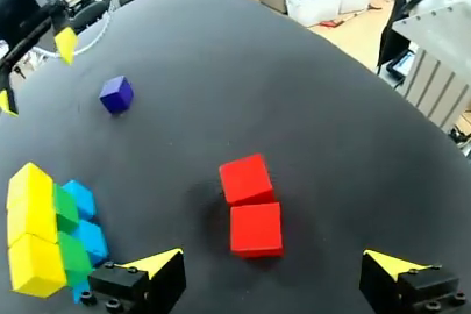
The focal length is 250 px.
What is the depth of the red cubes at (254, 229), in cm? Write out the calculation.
Physical span ≈ 3.1 cm
Edge pixels: (230, 231), (280, 228)
Apparent span = √((280 - 230)² + (231 - 228)²) = 50 px
Depth = focal length × physical span / apparent span = 250 × 3.1 / 50 = 15.5 cm
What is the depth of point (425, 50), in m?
0.412
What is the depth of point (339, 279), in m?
0.156
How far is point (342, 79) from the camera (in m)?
0.255
